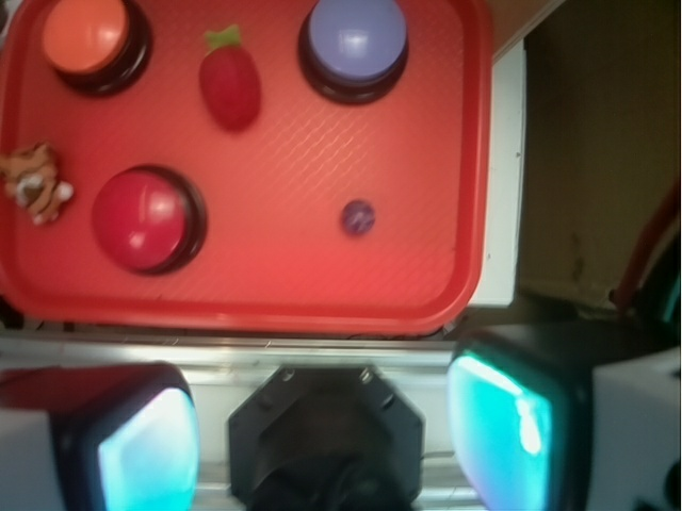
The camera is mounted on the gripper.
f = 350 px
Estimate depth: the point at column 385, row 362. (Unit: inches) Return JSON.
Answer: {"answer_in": 11.0}
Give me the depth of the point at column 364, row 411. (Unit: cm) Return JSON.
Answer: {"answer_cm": 25.6}
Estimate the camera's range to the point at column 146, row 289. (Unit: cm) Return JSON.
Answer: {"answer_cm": 28.7}
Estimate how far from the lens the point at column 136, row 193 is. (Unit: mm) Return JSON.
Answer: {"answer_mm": 250}
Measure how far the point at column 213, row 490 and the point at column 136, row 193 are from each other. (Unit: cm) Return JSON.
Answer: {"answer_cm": 25.3}
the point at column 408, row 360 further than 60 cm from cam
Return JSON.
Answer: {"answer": false}
